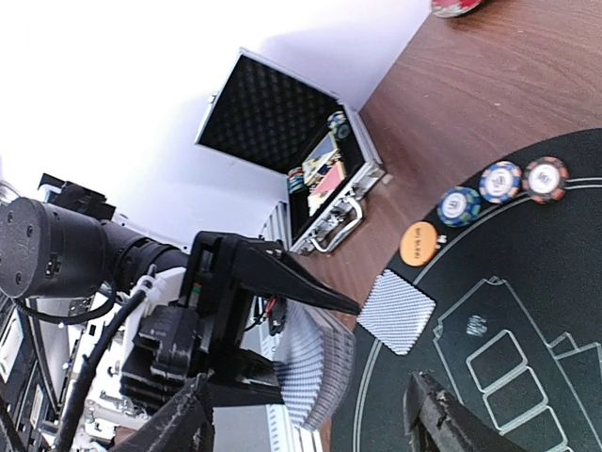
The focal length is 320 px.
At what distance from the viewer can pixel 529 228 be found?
0.719ft

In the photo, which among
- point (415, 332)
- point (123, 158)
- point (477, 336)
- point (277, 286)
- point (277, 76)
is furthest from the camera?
point (123, 158)

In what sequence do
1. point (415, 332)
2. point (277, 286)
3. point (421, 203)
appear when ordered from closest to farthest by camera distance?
point (277, 286) < point (415, 332) < point (421, 203)

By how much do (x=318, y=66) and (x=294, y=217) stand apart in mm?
291

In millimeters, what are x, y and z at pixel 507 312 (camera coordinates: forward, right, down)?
(213, 161, 70)

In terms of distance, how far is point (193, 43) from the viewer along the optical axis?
0.49 metres

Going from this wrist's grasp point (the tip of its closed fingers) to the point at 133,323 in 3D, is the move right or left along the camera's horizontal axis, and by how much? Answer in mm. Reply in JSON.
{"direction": "left", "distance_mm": 67}

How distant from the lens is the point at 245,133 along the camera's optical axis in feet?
1.94

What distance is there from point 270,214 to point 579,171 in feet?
2.15

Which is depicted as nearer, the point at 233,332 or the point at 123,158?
the point at 233,332

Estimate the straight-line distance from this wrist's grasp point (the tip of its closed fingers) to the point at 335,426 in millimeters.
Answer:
302

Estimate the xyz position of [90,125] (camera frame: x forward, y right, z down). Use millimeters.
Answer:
(541, -448, -204)

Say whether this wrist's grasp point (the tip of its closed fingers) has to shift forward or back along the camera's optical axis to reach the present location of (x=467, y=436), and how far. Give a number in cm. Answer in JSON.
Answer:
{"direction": "back", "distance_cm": 3.8}

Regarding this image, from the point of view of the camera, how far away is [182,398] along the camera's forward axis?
75mm

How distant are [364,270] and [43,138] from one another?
28.15 inches

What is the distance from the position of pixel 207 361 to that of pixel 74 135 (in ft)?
2.06

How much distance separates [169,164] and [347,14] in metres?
0.47

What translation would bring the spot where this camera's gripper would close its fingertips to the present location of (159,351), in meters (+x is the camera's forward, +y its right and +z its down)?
(0.002, -0.051, -0.011)

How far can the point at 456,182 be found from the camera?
312 mm

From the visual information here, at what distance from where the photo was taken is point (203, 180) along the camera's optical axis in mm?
678

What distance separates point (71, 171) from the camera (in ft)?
1.95

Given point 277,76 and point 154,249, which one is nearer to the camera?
point 154,249

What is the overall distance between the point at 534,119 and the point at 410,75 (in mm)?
252

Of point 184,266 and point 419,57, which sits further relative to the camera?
point 419,57

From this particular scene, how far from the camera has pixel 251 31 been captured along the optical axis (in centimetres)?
49.9

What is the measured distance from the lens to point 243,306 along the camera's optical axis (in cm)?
21.3

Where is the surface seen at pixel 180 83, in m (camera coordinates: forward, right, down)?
(0.533, -0.237, -0.265)
